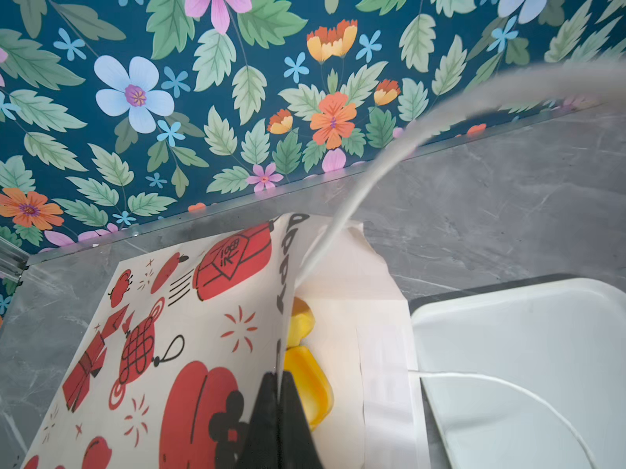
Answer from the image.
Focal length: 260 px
Query: Of the two, the spot at pixel <180, 306> and the spot at pixel <493, 255>, which is closest to the camera?
Result: the spot at pixel <180, 306>
Query: Of the two, the spot at pixel <166, 54> and the spot at pixel <274, 151>, which is closest to the camera?
Result: the spot at pixel <166, 54>
Query: Of the two, the spot at pixel <458, 48> and the spot at pixel <204, 430>, which is closest to the camera?
Result: the spot at pixel <204, 430>
Query: please estimate depth for the spot at pixel <394, 255>
Result: about 358 mm
Query: Find the real distance, not the image one, between the spot at pixel <274, 151> and the spot at pixel <493, 255>.
Result: about 324 mm
